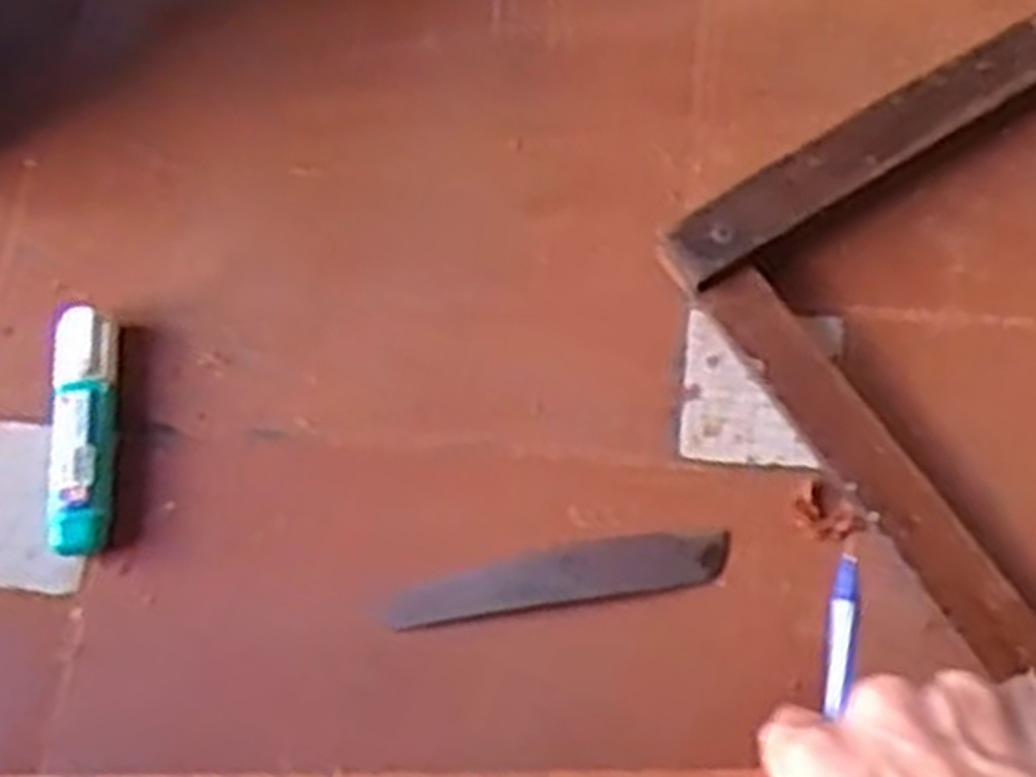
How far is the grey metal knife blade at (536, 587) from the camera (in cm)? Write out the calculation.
Opposite edges: (389, 603), (729, 551)
True span ≈ 13.9 cm
Span in pixels = √((729 − 389)² + (603 − 551)²) = 344 px
Focal length ≈ 1440 px
Distance = focal length × true span ÷ span in pixels = 1440 × 13.9 ÷ 344 = 58.2 cm
